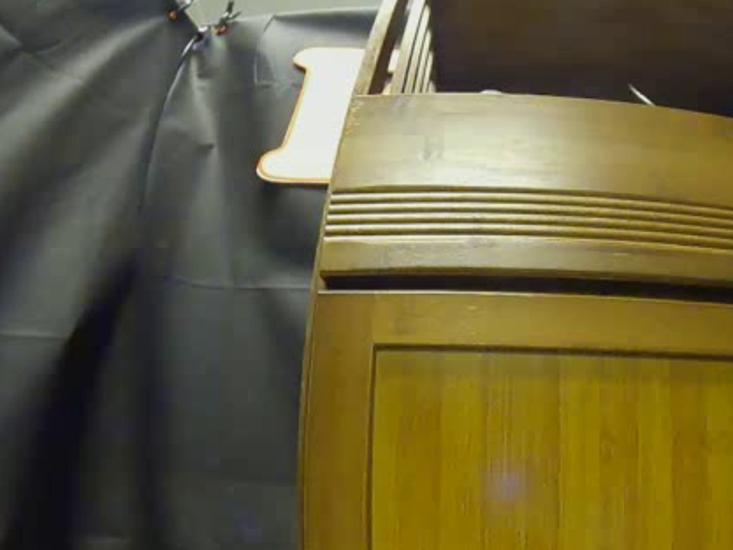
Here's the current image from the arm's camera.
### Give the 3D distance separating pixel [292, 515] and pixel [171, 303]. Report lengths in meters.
0.354 m or so.

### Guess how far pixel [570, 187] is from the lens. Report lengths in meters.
About 0.306 m.

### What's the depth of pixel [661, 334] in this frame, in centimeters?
Roughly 25.4 cm from the viewpoint.

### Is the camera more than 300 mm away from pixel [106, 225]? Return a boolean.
True

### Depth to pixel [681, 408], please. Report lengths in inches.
Looks like 9.3 in.

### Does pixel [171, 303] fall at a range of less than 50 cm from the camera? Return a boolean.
False

